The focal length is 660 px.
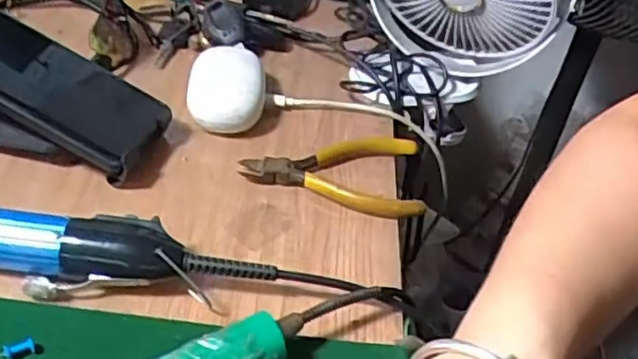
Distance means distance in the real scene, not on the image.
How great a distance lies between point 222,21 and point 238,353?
33.7 centimetres

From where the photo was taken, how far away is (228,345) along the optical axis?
0.290 m

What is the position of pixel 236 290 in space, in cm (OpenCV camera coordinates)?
(-4.5, 6.0, 35.6)

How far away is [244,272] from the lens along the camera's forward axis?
0.342 metres

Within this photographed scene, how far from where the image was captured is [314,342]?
33.0cm

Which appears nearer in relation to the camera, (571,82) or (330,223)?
(330,223)

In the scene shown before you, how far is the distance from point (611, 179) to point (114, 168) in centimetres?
27.7

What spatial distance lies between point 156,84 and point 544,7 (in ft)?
1.004

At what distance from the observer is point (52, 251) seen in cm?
33.4

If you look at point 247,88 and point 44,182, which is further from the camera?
point 247,88

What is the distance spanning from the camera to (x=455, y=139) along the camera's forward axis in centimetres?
56.4

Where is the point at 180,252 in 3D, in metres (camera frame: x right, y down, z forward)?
(-0.072, 0.038, 0.340)

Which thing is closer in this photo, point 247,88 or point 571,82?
point 247,88

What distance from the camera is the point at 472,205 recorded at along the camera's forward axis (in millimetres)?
1564

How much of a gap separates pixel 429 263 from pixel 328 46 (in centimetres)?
54.9

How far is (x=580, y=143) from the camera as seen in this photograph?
31.1 centimetres

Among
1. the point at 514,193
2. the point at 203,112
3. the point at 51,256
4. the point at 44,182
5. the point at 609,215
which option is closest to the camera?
the point at 609,215

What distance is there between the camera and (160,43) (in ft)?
1.863

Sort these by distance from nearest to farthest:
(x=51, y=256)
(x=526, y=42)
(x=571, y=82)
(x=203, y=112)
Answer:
(x=51, y=256) < (x=203, y=112) < (x=526, y=42) < (x=571, y=82)

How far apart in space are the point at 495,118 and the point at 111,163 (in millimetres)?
1128

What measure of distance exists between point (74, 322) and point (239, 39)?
0.299 metres

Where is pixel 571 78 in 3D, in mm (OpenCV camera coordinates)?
(415, -166, 1080)

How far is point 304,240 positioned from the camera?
15.48 inches
